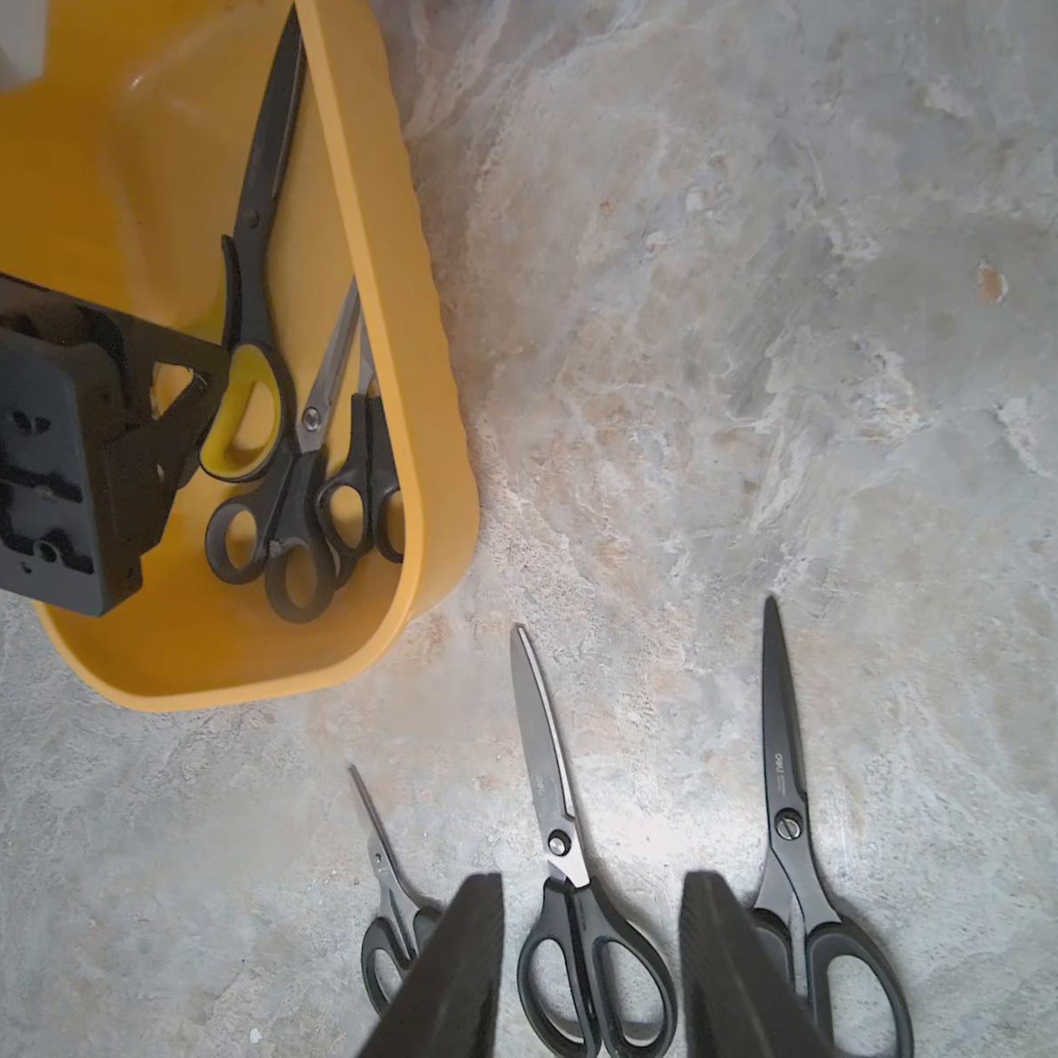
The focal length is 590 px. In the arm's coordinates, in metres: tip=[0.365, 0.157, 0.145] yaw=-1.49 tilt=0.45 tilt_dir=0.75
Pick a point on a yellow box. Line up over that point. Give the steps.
Yellow box: pixel (108, 163)
Going straight down, the gripper lands at: (698, 663)
Error right in the picture: about -0.256 m
Error up in the picture: about 0.190 m
Picture right, in the arm's axes = (cos(yaw), sin(yaw)) = (cos(-1.49), sin(-1.49)) = (0.081, -0.997)
Picture up, in the arm's axes = (-sin(yaw), cos(yaw)) = (0.997, 0.081)
Move = error right * picture right + error up * picture up = -0.256 * (0.081, -0.997) + 0.190 * (0.997, 0.081) = (0.169, 0.271) m
Target = tip + move = (0.365, 0.157) + (0.169, 0.271) = (0.534, 0.428) m
Length of the move = sqrt(0.169^2 + 0.271^2) = 0.319 m
Lined up before the move (within 0.02 m)? 0.319 >= 0.02, so no
